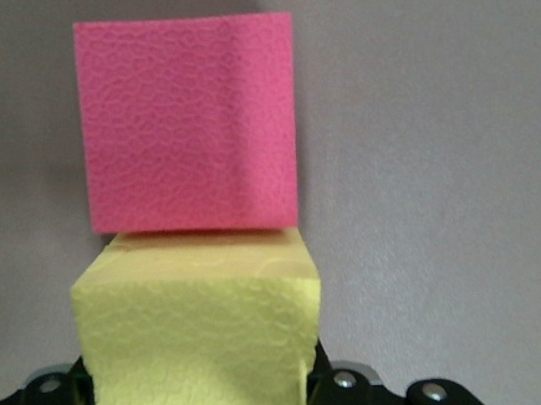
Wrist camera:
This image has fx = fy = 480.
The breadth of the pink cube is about 58 millimeters.
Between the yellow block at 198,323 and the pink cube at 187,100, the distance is 58 millimeters.
